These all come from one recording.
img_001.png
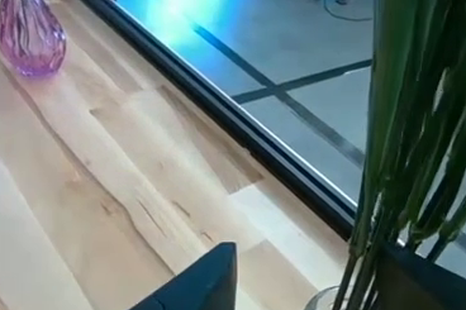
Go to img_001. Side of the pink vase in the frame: left.
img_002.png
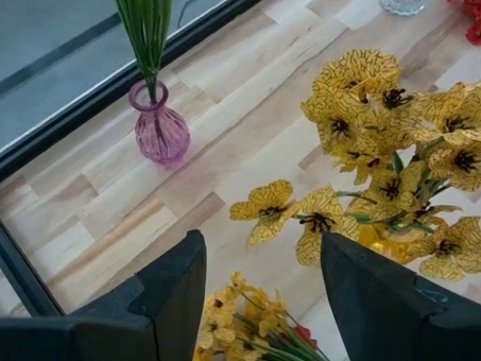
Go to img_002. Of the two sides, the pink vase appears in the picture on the left.
